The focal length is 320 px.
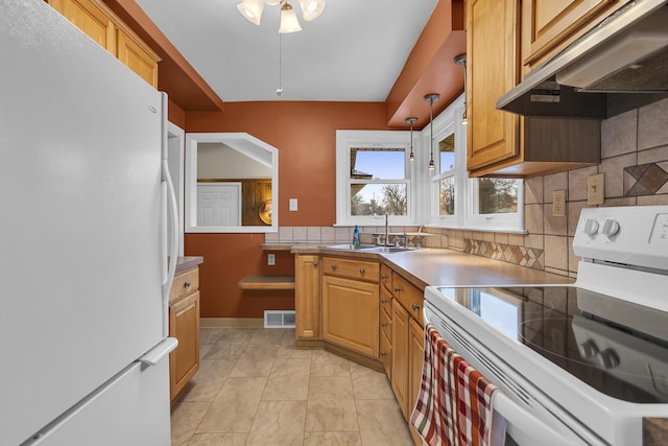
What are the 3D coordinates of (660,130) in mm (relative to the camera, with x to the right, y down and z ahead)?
(1012, -288, 998)

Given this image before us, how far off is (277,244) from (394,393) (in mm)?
1733

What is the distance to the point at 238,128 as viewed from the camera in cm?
342

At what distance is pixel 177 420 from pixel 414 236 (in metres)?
2.36

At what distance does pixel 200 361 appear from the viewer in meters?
2.59

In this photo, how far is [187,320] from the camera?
202 centimetres

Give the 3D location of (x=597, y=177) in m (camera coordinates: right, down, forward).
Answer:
(0.99, -0.17, 1.21)

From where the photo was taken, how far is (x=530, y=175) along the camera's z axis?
1.59m

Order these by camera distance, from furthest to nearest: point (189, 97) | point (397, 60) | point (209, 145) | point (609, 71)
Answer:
1. point (209, 145)
2. point (189, 97)
3. point (397, 60)
4. point (609, 71)

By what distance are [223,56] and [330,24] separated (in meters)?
0.94

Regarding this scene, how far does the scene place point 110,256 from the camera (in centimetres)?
92

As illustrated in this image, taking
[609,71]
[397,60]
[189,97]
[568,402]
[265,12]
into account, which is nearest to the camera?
[568,402]

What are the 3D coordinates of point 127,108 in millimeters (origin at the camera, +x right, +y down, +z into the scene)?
(-649, -362, 1013)

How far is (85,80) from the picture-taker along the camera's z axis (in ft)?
2.76

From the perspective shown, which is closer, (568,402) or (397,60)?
(568,402)

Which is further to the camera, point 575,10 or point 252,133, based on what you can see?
point 252,133

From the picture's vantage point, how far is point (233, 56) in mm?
2520

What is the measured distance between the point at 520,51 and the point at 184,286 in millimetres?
2074

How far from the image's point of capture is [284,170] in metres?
3.40

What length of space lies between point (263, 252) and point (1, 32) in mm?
2858

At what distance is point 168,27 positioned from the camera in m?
2.13

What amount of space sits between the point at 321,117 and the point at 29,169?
116 inches

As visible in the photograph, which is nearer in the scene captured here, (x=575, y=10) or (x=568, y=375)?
(x=568, y=375)
